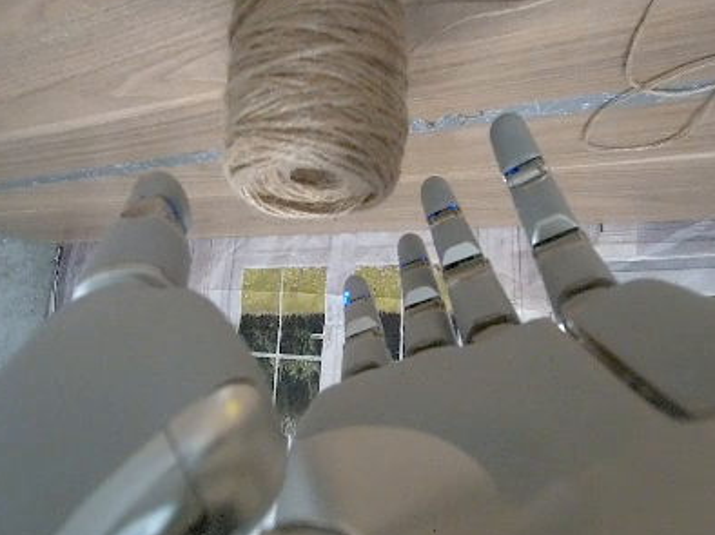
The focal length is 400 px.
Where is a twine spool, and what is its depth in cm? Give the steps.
Pixel: (316, 82)
Edge pixels: (229, 68), (405, 68)
Span in pixels = 405 - 229 = 176 px
Physical span ~ 6.0 cm
Depth = focal length * physical span / span in pixels = 400 * 6.0 / 176 = 13.6 cm
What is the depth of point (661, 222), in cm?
47.0
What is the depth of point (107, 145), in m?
0.38
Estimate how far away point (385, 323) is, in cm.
55.1
